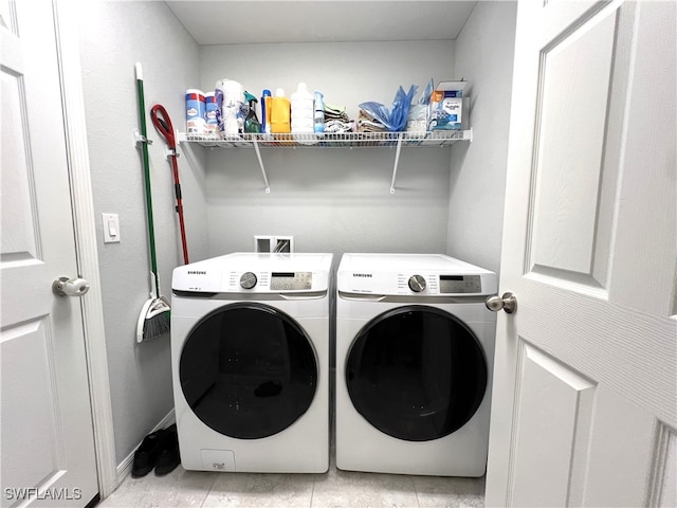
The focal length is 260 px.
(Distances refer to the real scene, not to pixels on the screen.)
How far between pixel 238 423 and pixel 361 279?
2.72 feet

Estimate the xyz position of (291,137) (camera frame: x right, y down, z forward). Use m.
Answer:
(-0.28, -0.68, 1.55)

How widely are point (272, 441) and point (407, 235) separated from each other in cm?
143

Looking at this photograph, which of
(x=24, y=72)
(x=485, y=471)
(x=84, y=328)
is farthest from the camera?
(x=485, y=471)

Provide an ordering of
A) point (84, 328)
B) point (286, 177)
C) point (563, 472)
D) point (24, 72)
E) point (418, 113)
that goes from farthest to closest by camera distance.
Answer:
point (286, 177), point (418, 113), point (84, 328), point (24, 72), point (563, 472)

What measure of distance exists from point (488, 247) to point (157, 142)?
180 centimetres

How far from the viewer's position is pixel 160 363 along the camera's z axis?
1.47 meters

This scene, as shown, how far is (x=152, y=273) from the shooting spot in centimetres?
135

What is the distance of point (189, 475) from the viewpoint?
125cm

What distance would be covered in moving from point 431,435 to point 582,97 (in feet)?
4.17

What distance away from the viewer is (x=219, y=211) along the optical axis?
1.90 meters

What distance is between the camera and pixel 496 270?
1267mm

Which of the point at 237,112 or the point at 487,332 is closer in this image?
the point at 487,332

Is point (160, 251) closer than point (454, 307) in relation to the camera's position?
No

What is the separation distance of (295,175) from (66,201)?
118cm

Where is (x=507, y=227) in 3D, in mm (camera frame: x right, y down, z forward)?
(518, -83, 812)

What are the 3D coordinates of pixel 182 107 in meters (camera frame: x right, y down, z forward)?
(-0.95, -0.90, 1.62)

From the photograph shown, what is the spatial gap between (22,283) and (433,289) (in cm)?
140

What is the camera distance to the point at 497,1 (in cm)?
123

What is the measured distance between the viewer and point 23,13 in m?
0.82

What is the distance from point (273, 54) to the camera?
1764 millimetres

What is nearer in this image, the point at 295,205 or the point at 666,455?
the point at 666,455

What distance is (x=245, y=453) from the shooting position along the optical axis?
1193mm
